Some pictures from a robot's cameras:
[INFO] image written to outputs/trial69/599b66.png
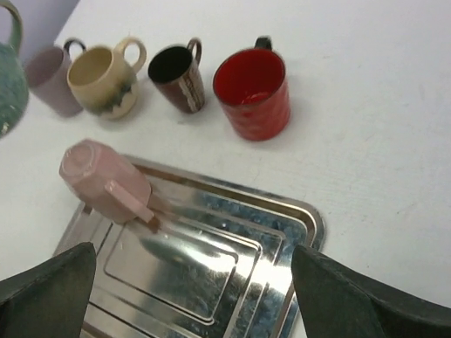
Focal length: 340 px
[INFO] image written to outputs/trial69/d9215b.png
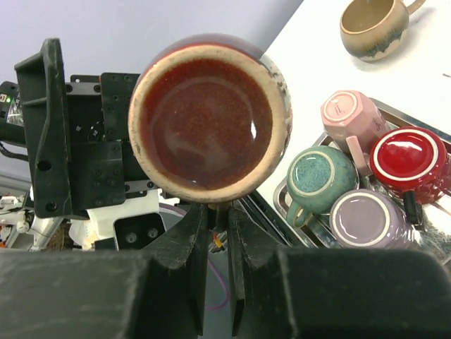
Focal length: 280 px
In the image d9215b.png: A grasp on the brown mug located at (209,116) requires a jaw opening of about 5.7 cm.
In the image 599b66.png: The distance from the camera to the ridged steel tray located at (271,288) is 38.8 cm.
